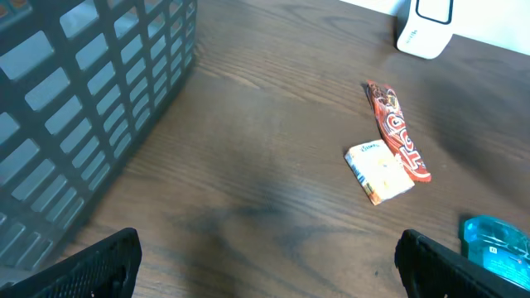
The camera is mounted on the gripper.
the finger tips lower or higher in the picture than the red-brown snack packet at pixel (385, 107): Lower.
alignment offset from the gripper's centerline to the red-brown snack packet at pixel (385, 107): 17.8 cm right, 4.8 cm down.
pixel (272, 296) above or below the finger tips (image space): Below.
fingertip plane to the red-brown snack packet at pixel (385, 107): 31.9 cm.
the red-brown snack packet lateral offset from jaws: 17.8 cm right.
